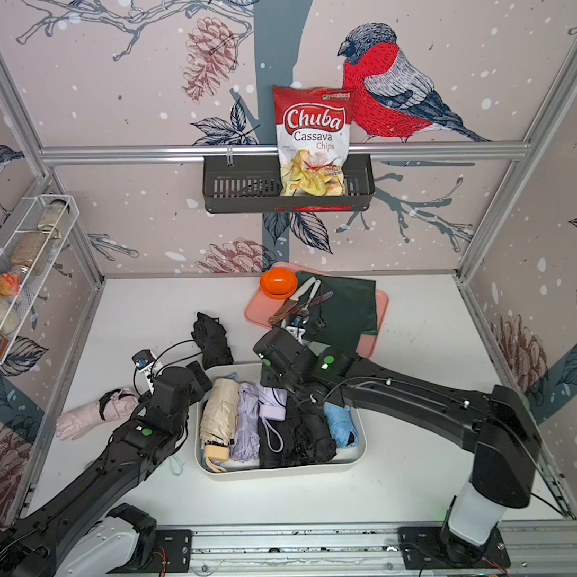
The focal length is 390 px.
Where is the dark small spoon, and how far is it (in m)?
(319, 325), 1.080 m
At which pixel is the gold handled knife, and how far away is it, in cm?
(289, 303), 115.6 cm
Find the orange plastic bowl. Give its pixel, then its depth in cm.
(276, 283), 114.3 cm
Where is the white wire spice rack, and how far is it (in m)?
(20, 265), 0.762 m
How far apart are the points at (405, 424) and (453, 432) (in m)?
0.07
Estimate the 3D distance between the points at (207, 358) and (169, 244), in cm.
42.6
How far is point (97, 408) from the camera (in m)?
0.89
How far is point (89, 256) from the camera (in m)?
1.21
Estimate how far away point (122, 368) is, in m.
0.71
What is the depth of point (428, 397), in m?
0.50
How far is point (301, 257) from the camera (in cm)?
124.3
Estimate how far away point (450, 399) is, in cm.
48.3
